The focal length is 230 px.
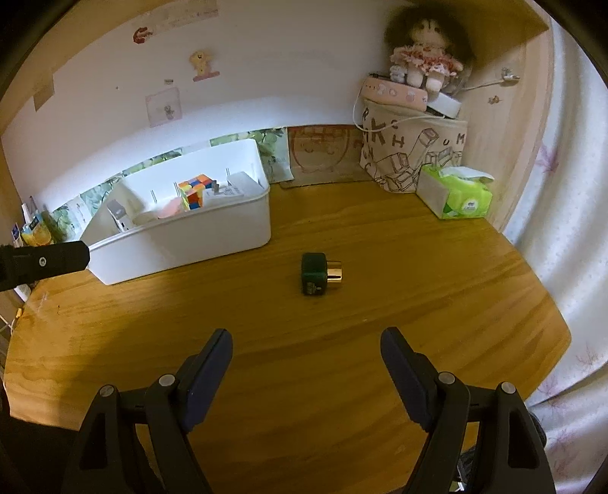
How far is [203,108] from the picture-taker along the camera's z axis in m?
0.331

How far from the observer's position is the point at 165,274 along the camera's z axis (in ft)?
0.997

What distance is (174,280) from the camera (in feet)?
0.972

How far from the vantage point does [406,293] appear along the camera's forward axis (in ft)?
0.911

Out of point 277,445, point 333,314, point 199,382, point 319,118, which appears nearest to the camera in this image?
point 199,382

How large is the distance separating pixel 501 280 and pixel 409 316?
19.5 cm

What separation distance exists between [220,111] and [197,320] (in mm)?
369

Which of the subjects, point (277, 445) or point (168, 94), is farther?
point (168, 94)

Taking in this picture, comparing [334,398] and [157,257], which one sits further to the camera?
[157,257]

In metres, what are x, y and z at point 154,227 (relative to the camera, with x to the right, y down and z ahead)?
(-0.184, -0.049, 0.236)

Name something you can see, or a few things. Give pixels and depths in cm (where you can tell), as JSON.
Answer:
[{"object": "lettered fabric bag", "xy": [410, 152], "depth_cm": 34.9}, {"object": "wooden tabletop", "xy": [342, 342], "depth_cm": 24.1}, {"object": "white wall", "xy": [266, 76], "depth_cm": 31.6}, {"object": "pale curtain", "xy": [570, 228]}, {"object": "doll", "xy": [426, 57]}, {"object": "gold cap", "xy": [335, 272], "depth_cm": 26.0}]

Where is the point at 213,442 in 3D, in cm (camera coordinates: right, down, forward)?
(-9.3, 17.0, 17.1)

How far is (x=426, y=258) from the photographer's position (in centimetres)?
31.5

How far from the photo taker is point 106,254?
0.765ft

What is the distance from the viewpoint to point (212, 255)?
30.5cm

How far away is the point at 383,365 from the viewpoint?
0.728 feet

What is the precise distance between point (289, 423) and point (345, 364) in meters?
0.083

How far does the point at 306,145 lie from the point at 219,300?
35.9cm
